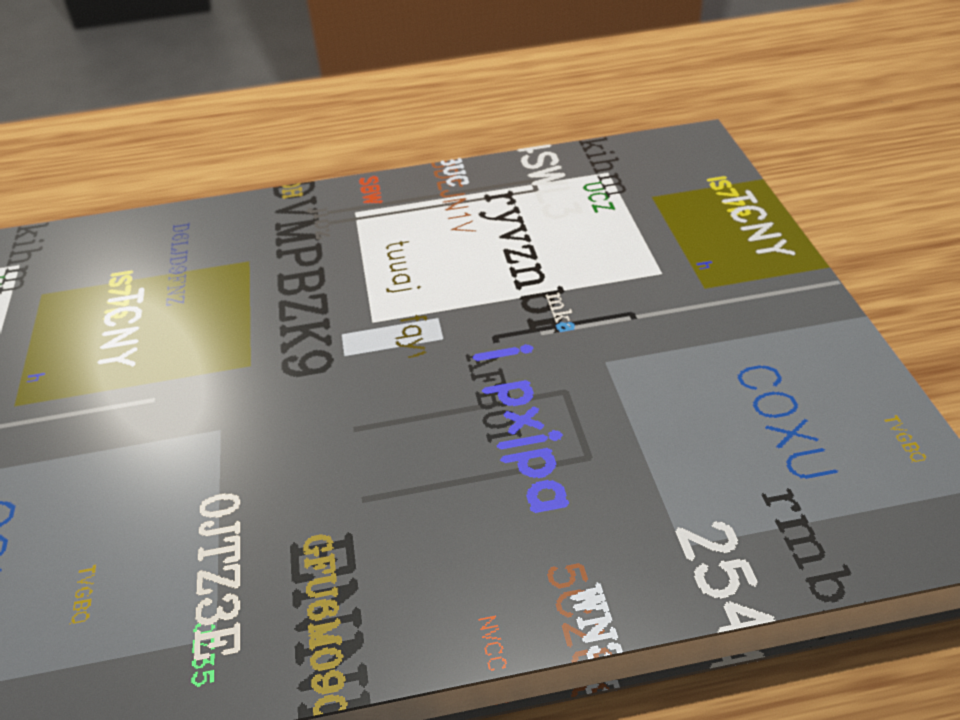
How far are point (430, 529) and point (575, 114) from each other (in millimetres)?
180

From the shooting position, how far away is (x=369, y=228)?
0.245 m

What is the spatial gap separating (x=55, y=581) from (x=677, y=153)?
0.187 metres

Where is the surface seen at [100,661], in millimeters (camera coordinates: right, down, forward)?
(-64, 51, 158)

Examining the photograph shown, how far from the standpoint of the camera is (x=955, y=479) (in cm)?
17.5

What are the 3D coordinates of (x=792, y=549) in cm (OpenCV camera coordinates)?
(5.5, 3.3, 16.6)

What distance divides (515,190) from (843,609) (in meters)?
0.139

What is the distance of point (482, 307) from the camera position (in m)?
0.219

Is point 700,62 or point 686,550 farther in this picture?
point 700,62

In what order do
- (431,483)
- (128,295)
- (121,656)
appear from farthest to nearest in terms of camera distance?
(128,295), (431,483), (121,656)

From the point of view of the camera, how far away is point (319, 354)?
21.1 cm

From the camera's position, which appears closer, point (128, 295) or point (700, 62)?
point (128, 295)

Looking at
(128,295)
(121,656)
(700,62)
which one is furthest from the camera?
(700,62)

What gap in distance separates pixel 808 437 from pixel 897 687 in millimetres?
48

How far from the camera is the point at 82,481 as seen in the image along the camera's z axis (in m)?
0.188

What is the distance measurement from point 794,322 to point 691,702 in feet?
0.290

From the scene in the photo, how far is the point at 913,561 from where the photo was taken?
0.163 metres

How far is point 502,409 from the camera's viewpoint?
195 millimetres

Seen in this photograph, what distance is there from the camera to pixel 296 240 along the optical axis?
0.796 ft

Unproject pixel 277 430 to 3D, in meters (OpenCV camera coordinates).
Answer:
(-0.042, 0.015, 0.195)

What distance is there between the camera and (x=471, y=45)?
3.934 feet

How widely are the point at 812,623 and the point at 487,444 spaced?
0.223 ft
